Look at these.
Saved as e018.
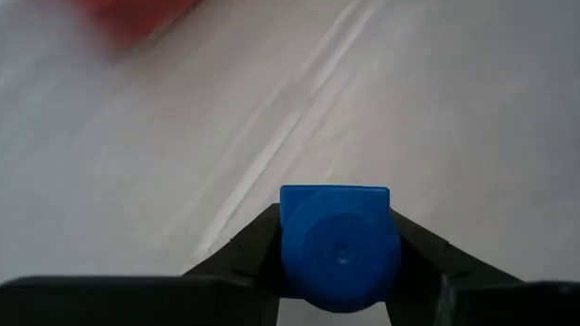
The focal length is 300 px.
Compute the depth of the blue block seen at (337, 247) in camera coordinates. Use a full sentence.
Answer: Looking through the camera, the blue block seen at (337, 247) is about 2.6 inches away.
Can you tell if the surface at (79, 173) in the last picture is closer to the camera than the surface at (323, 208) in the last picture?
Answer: no
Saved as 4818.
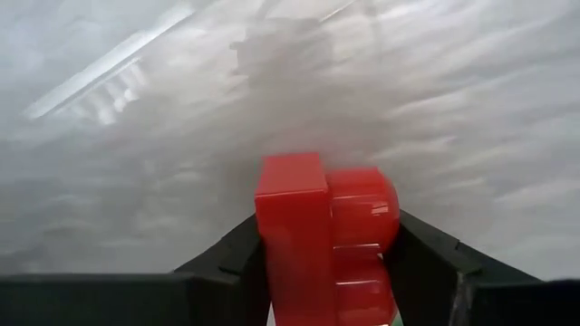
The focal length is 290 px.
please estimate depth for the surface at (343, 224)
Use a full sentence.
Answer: The estimated depth of the surface at (343, 224) from the camera is 3.2 inches.
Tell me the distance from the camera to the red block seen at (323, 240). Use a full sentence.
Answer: The distance between the lens and the red block seen at (323, 240) is 3.1 inches.
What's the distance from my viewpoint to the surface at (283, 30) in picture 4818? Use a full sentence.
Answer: The distance from the camera to the surface at (283, 30) in picture 4818 is 3.7 inches.
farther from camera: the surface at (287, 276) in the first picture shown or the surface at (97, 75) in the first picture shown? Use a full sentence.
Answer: Depth comparison of the surface at (287, 276) in the first picture shown and the surface at (97, 75) in the first picture shown: the farther is the surface at (97, 75) in the first picture shown.
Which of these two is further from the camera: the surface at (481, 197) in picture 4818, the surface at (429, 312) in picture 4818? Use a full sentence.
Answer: Of the surface at (481, 197) in picture 4818 and the surface at (429, 312) in picture 4818, the more remote from the camera is the surface at (481, 197) in picture 4818.
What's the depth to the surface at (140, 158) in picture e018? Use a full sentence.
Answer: Along the camera's viewing axis, the surface at (140, 158) in picture e018 is 6.5 inches out.
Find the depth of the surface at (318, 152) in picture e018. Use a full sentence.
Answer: In camera coordinates, the surface at (318, 152) in picture e018 has a depth of 6.8 inches.
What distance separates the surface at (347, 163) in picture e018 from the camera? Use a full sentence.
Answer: The estimated depth of the surface at (347, 163) in picture e018 from the camera is 6.8 inches.
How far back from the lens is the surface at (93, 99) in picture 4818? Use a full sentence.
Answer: The surface at (93, 99) in picture 4818 sits 3.9 inches from the camera.
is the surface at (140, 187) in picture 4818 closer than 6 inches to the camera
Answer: yes
